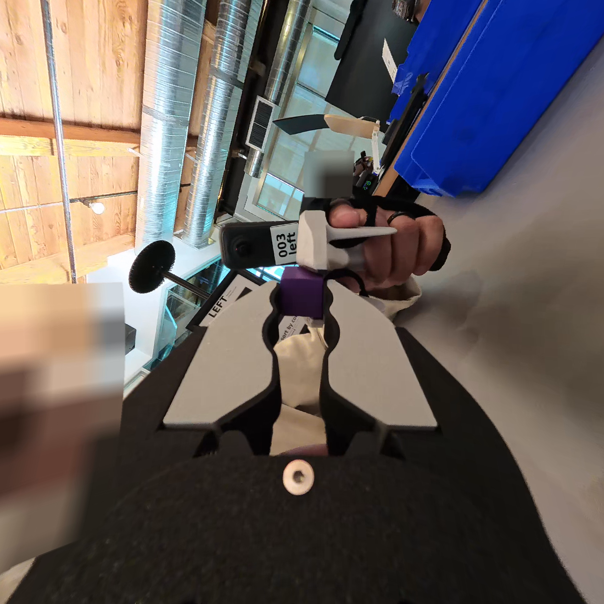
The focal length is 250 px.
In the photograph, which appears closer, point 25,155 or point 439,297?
point 439,297

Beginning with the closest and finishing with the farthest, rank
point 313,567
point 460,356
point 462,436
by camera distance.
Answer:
point 313,567, point 462,436, point 460,356

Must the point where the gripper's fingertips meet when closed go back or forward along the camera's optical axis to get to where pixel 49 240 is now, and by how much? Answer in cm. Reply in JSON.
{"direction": "forward", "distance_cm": 247.8}

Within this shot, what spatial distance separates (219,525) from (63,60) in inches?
131.91

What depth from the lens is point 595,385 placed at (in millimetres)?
113

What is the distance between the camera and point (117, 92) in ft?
8.191

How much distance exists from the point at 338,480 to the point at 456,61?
0.607 metres

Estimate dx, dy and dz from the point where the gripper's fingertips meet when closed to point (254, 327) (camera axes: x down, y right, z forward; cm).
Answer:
(1.9, -1.7, -5.0)

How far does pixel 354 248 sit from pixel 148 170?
3226mm

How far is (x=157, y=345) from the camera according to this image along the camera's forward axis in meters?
3.852

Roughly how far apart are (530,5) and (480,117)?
88 millimetres

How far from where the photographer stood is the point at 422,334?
27.9 cm

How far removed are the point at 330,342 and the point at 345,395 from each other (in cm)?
3.2

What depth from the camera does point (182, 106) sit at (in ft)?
8.085

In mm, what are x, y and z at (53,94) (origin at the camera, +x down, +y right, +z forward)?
(-1398, -1669, 1705)

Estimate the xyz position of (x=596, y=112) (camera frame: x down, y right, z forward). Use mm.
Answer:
(-149, 232, 200)

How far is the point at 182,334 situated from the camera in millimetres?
4494

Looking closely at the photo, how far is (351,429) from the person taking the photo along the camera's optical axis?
0.069 meters

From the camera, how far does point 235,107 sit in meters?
3.076

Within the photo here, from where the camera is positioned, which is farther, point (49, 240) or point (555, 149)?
point (49, 240)

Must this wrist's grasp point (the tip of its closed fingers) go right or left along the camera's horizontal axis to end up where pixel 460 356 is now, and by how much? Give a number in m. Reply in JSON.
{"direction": "right", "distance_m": 0.128}

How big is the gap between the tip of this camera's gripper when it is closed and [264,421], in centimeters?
8.4

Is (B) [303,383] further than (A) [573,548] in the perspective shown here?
Yes

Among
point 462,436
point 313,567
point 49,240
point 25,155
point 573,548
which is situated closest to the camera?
point 313,567

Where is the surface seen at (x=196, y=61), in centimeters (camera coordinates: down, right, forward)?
(-223.5, -98.1, 235.5)

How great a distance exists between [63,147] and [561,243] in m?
2.834

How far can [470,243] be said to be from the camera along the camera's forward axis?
0.281 meters
